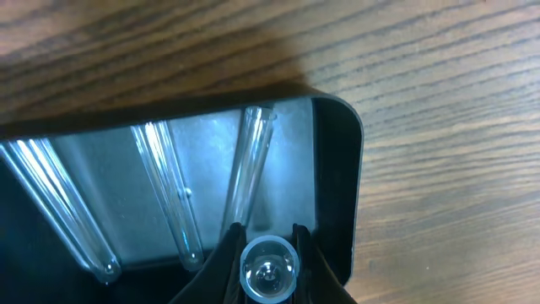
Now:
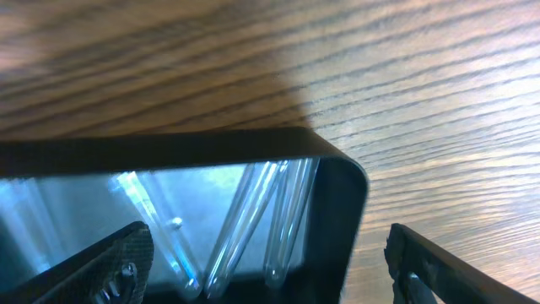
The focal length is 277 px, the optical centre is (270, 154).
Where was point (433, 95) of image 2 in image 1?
[461, 53]
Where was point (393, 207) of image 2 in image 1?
[420, 175]
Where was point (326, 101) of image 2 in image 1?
[351, 62]
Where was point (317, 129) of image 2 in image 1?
[341, 92]
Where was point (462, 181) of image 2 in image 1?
[493, 146]
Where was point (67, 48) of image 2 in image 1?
[107, 13]
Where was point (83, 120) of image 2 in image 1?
[121, 85]
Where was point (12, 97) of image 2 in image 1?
[58, 63]
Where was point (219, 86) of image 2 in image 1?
[247, 48]
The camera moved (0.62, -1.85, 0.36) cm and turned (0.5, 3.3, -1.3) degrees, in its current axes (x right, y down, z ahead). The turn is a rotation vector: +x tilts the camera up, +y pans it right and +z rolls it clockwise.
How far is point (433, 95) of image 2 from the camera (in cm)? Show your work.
Match in image 1: (461, 53)
Lens distortion: small
Without the rotation = (461, 53) rotated by (-0.5, -3.3, 1.3) degrees = (440, 63)
Parallax in y = 63 - 95 = -32 px
Pixels from centre = 63 - 154 = -91 px
Depth = (focal length × move down - pixels from centre × move ahead) / parallax = (277 × (-1.85) - (-91) × 0.36) / (-32) = (-512.45 - (-32.76)) / (-32) = -479.69 / (-32) = 15.0 cm
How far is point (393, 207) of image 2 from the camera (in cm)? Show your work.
Match in image 1: (420, 175)
Lens distortion: small
Without the rotation = (420, 175) rotated by (-0.5, -3.3, 1.3) degrees = (400, 180)
Parallax in y = 180 - 207 = -27 px
Pixels from centre = 180 - 154 = 26 px
Depth = (focal length × move down - pixels from centre × move ahead) / parallax = (277 × (-1.85) - 26 × 0.36) / (-27) = (-512.45 - 9.36) / (-27) = -521.81 / (-27) = 19.3 cm
